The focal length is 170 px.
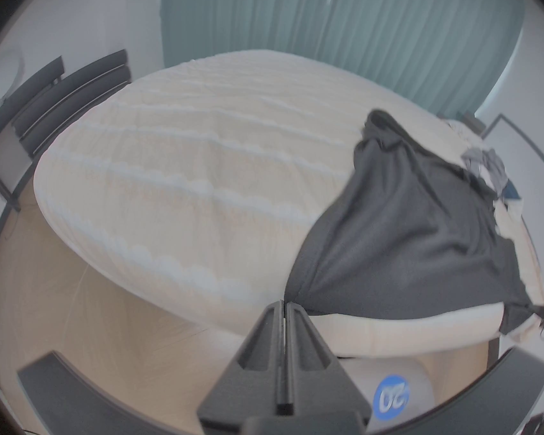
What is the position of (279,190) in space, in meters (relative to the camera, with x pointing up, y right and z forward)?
(0.026, 0.007, 0.160)

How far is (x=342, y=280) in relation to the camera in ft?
0.384

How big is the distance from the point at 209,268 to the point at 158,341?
1.649ft

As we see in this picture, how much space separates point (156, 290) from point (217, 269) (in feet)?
0.194

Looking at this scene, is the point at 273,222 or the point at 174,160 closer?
the point at 273,222

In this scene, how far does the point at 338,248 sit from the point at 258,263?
0.065 metres

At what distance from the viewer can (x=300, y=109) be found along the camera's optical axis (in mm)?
271

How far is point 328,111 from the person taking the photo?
28.9 centimetres

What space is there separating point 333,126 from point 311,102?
0.325ft

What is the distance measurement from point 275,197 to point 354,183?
0.086 meters

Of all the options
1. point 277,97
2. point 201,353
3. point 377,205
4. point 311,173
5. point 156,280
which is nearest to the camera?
point 156,280

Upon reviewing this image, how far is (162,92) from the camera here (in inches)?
10.56

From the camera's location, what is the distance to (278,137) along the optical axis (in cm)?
21.0

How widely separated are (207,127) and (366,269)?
0.808ft

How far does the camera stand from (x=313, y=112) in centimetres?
27.5

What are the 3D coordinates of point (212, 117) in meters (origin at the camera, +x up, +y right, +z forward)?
(0.146, -0.089, 0.218)

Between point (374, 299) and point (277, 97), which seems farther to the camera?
point (277, 97)

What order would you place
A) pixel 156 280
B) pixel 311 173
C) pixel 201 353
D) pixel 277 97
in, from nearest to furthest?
1. pixel 156 280
2. pixel 311 173
3. pixel 277 97
4. pixel 201 353

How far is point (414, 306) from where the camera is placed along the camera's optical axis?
0.111 metres

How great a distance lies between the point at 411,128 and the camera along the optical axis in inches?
14.49

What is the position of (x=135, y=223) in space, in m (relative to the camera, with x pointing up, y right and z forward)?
(-0.005, -0.120, 0.122)

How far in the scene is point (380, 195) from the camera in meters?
0.160
